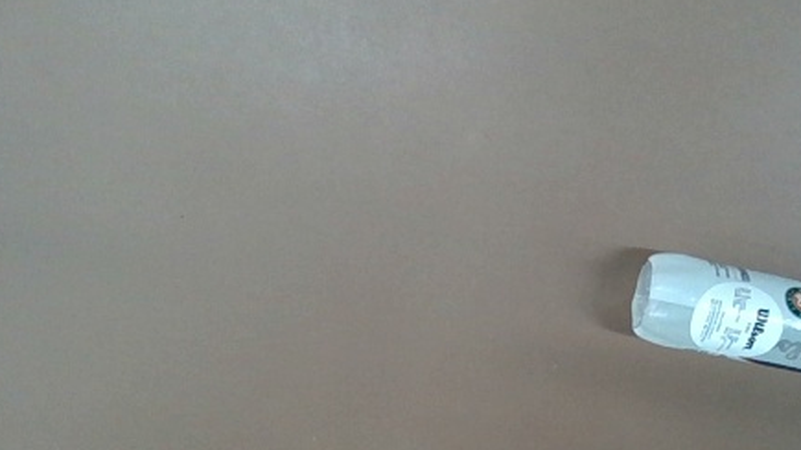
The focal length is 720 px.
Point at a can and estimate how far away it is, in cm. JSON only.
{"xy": [698, 305], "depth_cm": 54.4}
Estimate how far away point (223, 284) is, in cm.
64.1
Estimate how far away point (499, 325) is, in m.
0.632
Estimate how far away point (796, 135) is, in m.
0.584
